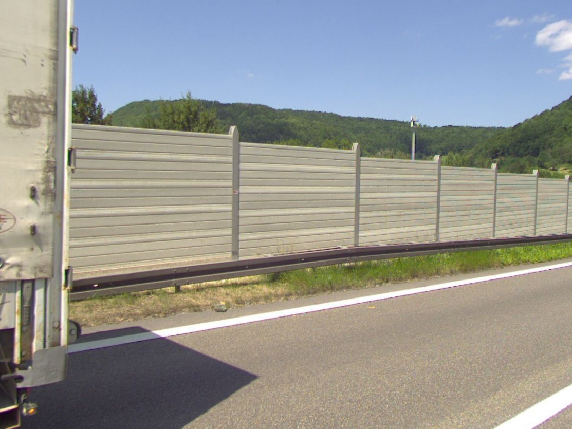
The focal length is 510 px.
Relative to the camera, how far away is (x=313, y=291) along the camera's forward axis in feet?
29.9

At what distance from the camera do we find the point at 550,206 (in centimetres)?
2281

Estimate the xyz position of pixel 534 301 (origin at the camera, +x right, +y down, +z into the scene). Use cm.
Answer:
(415, 140, 868)

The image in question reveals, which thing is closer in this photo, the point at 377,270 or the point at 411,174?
the point at 377,270

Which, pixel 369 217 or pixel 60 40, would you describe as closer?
pixel 60 40

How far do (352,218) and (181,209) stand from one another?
5.15 metres

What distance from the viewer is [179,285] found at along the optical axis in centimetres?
884

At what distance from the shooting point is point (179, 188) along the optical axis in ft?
33.2

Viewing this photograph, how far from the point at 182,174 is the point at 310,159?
141 inches

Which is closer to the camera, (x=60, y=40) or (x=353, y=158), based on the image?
(x=60, y=40)

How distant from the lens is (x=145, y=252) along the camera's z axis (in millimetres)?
9725

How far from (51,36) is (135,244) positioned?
292 inches

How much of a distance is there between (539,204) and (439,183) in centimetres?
811

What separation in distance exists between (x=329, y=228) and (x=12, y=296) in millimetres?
8024

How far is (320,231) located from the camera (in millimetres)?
12817

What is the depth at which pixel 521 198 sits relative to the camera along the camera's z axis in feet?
67.6

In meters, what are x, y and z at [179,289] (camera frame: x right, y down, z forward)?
(-1.70, 1.15, 8.08)

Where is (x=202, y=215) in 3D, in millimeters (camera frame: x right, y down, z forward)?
(-1736, 7, 10514)

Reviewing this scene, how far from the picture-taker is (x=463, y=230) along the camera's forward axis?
17.5 meters

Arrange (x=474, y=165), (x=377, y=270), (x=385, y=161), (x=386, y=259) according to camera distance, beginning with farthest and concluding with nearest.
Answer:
(x=474, y=165) > (x=385, y=161) > (x=386, y=259) > (x=377, y=270)

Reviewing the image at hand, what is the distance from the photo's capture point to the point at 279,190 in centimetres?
1182

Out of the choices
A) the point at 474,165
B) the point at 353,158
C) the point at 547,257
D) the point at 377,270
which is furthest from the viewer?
the point at 474,165

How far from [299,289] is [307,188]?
3953mm
